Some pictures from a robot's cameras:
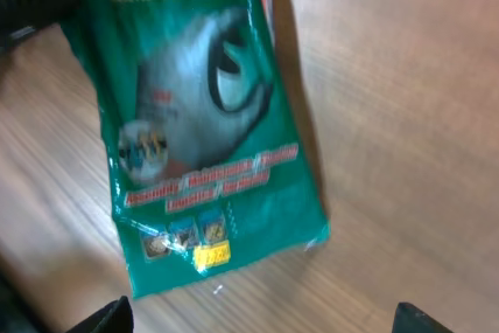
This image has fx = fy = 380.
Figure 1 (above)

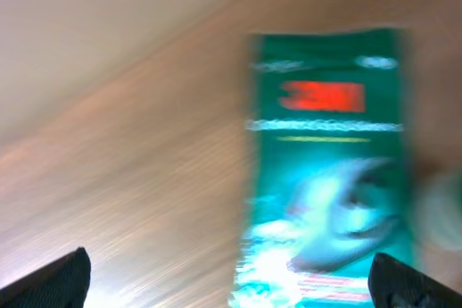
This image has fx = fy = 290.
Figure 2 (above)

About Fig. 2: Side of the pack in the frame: right.
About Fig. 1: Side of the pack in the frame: left.
